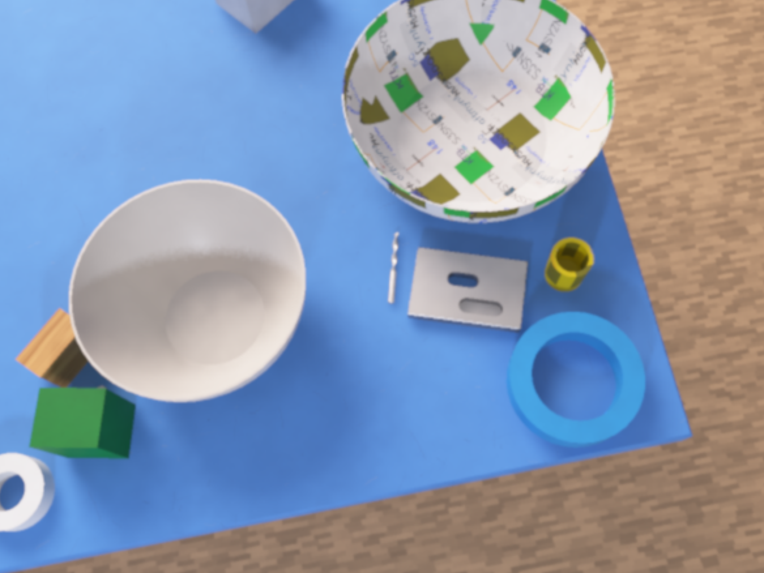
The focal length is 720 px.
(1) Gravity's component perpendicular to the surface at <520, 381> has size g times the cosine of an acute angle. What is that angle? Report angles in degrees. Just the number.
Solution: 0
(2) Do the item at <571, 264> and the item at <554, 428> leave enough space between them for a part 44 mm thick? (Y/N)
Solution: N.
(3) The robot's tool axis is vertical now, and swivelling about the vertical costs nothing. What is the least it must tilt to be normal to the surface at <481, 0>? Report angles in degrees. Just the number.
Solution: 76
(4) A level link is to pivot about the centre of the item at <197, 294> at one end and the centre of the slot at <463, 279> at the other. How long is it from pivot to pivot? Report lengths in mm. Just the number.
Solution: 223
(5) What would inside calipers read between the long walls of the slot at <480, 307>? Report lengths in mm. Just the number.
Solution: 14
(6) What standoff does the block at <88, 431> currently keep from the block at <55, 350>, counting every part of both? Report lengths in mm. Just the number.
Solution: 17
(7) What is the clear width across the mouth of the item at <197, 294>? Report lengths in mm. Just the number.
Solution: 182
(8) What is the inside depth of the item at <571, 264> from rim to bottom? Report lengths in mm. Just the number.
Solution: 35
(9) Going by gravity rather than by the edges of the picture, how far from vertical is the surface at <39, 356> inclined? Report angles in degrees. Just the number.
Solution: 90
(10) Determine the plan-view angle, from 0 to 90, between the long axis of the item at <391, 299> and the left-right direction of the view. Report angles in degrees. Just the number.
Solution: 86
